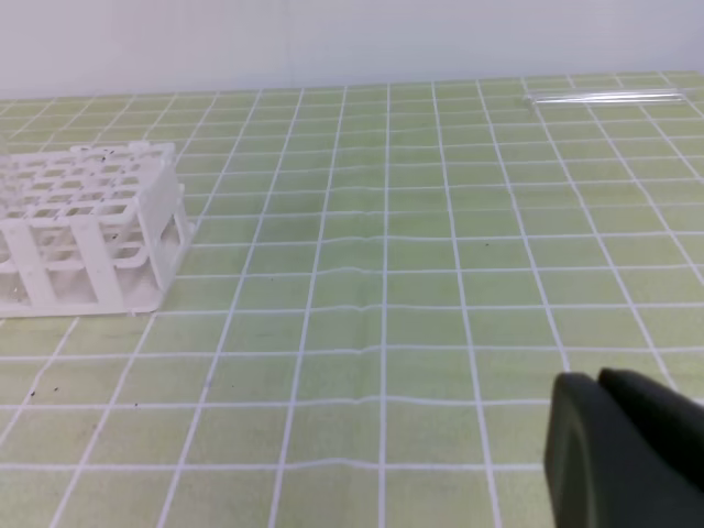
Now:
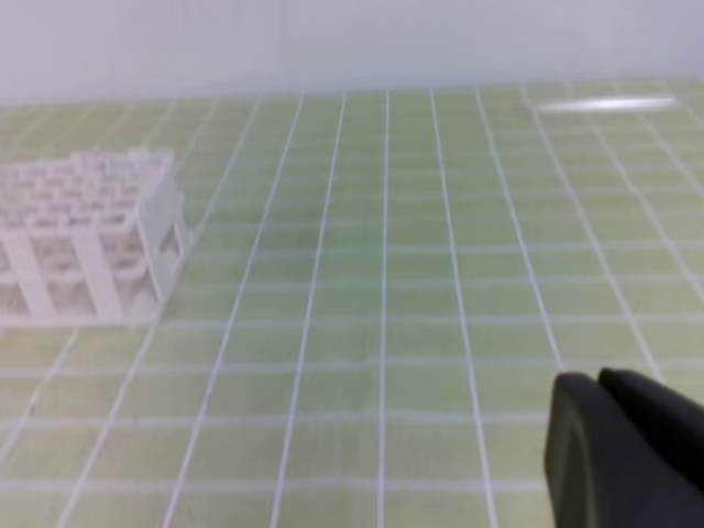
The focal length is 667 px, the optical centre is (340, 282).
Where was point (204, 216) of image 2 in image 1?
[205, 206]
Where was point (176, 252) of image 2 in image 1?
[177, 241]
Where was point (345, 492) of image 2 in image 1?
[346, 474]
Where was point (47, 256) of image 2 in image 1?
[48, 246]
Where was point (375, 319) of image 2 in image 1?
[376, 307]
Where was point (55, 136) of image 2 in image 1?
[56, 129]
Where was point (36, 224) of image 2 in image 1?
[36, 214]
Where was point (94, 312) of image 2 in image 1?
[94, 300]
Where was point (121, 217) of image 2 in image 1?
[121, 207]
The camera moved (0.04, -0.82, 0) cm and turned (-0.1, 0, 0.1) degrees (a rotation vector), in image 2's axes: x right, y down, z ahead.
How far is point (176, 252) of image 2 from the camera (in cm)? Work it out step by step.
Same point in image 1: (177, 241)
Lens distortion: small
With the camera's turn undone = (177, 241) rotated by (0.1, 0, -0.1) degrees = (177, 240)
Disparity in y = 240 - 252 = -12 px
Pixels from centre = 240 - 282 = -42 px
Depth = (focal length * move down - pixels from centre * move ahead) / disparity = (667 * (-0.82) - (-42) * 0) / (-12) = (-546.94 - 0) / (-12) = -546.94 / (-12) = 45.6 cm
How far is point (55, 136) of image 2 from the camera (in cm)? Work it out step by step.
Same point in image 1: (56, 129)
Lens distortion: small
With the camera's turn undone = (56, 129) rotated by (0.1, 0, -0.1) degrees = (56, 128)
Disparity in y = 128 - 136 = -8 px, too small to triangulate
Depth ≈ 69.3 cm
